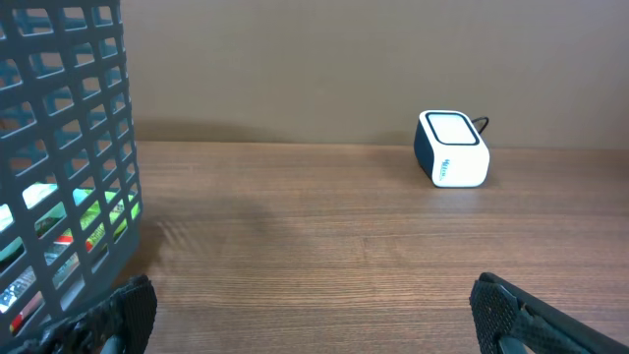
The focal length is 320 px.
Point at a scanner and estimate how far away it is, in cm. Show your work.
Location: (451, 148)
Edge pixels: (414, 148), (487, 148)
Size in pixels = 487 - 414 = 73 px
True size ≈ 11.5 cm
Depth = focal length * true size / size in pixels = 320 * 11.5 / 73 = 50.4 cm
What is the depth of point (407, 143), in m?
0.65
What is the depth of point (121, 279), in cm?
31.8
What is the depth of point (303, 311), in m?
0.29
